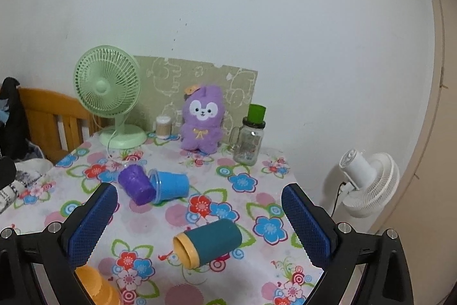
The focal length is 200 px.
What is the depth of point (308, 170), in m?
0.765
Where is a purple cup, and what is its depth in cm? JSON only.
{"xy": [136, 185], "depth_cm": 38.6}
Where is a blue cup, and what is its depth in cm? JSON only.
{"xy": [170, 186], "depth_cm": 40.5}
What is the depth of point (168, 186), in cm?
40.1
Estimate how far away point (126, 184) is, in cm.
39.4
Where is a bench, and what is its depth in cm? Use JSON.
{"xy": [149, 217], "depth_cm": 37.4}
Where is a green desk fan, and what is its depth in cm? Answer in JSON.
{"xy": [107, 94], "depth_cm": 50.5}
